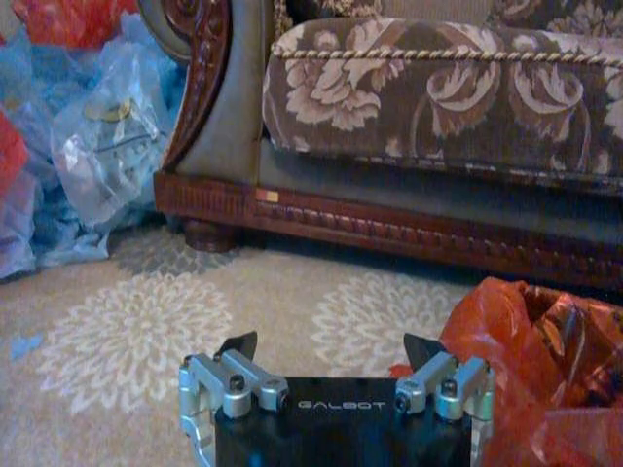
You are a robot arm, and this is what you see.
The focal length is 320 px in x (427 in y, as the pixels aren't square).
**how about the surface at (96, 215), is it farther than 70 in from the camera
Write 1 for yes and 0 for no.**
0

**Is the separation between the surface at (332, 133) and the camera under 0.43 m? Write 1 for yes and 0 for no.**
0

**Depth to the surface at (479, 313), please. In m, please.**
That's 0.267 m.

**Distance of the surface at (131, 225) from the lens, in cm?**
It's about 93.1 cm away.

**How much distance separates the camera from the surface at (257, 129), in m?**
It's about 0.748 m away.

